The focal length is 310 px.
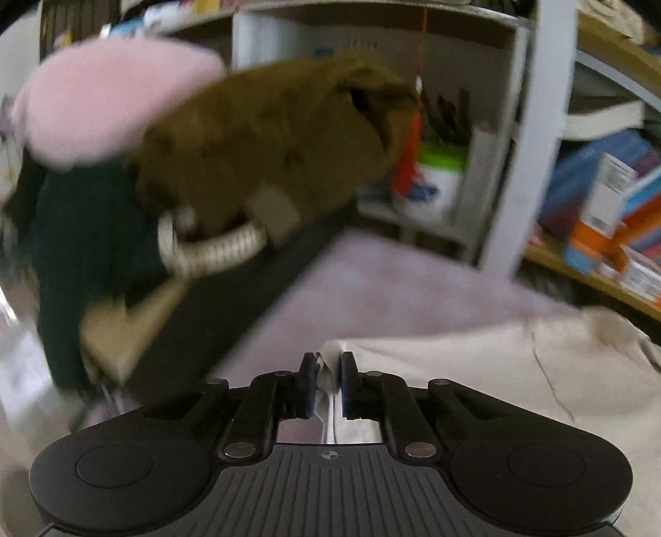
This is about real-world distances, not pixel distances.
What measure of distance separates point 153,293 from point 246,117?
0.566 feet

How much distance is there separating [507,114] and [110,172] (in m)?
0.426

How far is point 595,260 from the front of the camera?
0.883ft

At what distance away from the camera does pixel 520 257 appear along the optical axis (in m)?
0.329

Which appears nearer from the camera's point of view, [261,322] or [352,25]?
[261,322]

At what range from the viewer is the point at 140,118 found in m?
0.239

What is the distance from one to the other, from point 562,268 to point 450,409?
345mm

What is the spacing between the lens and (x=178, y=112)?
0.686 feet

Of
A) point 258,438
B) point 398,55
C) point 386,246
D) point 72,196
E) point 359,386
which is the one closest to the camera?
point 258,438

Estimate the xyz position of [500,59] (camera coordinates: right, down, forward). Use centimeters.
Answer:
(27.8, -37.0, 34.9)

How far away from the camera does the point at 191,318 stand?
227 mm

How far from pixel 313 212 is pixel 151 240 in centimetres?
15.1

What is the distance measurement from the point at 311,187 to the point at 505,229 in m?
0.218

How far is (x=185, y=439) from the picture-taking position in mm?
60

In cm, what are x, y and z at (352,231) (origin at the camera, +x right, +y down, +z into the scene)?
(2.6, -6.6, 38.4)

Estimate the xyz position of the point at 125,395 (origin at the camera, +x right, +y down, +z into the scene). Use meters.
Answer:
(-0.161, 0.088, 0.191)

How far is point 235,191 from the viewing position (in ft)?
0.752

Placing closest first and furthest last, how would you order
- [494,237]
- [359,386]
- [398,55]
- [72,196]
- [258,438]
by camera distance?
1. [258,438]
2. [359,386]
3. [72,196]
4. [494,237]
5. [398,55]

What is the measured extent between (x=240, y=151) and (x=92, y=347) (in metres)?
0.212

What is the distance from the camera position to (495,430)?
6.2cm

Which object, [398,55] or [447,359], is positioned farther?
[398,55]

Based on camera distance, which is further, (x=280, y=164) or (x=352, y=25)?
(x=352, y=25)

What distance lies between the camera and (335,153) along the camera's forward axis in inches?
9.74
